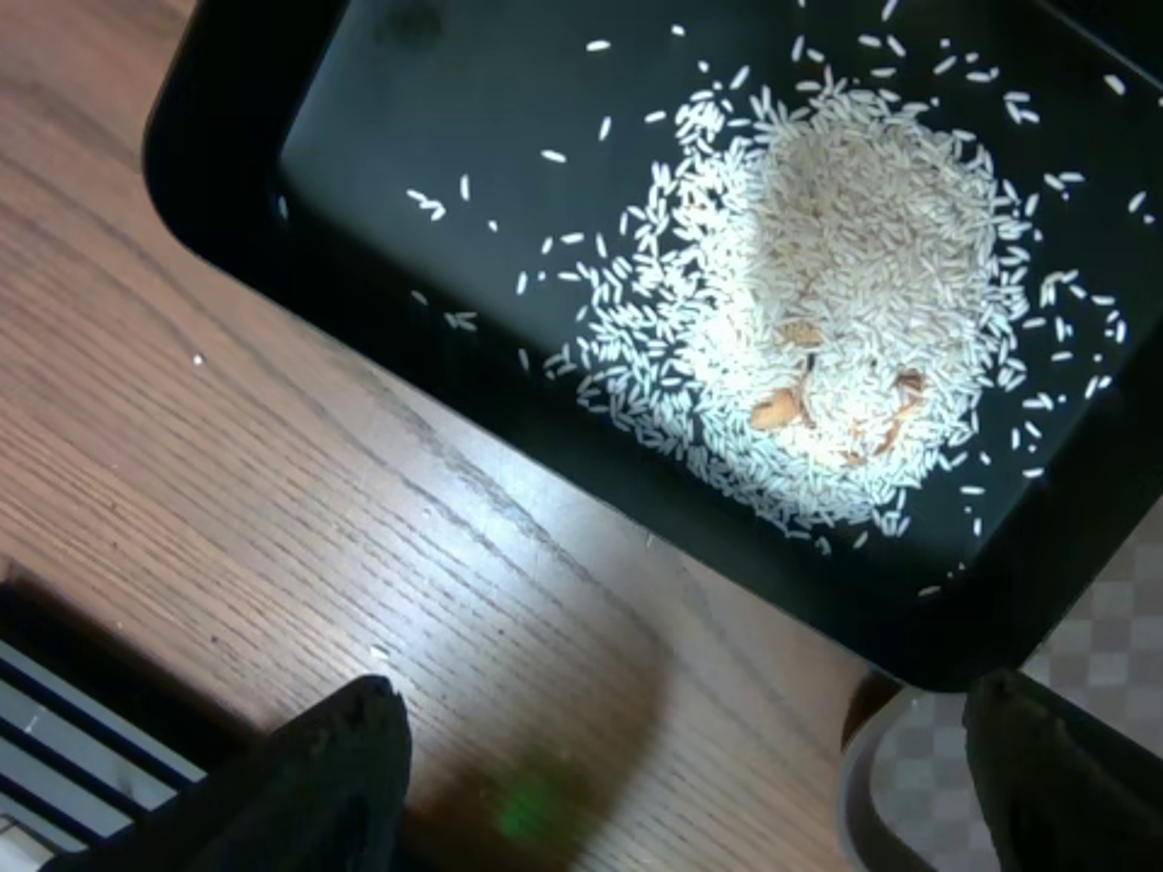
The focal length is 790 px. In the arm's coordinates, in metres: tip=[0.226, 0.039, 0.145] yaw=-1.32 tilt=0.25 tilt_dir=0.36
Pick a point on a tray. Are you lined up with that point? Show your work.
Tray: pixel (337, 105)
Going straight down, the gripper lands at: (690, 445)
Error right in the image ≈ -0.105 m
Error up in the image ≈ 0.100 m
Image right, in the arm's axes = (cos(yaw), sin(yaw)) = (cos(-1.32), sin(-1.32)) = (0.248, -0.969)
Image up, in the arm's axes = (-sin(yaw), cos(yaw)) = (0.969, 0.248)
Move = error right × image right + error up × image up = -0.105 × (0.248, -0.969) + 0.100 × (0.969, 0.248) = (0.071, 0.127) m
New position = tip + move = (0.226, 0.039) + (0.071, 0.127) = (0.297, 0.166) m
Length of the move = √(0.071² + 0.127²) = 0.145 m
Lined up (within 0.02 m)? 0.145 ≥ 0.02, so no
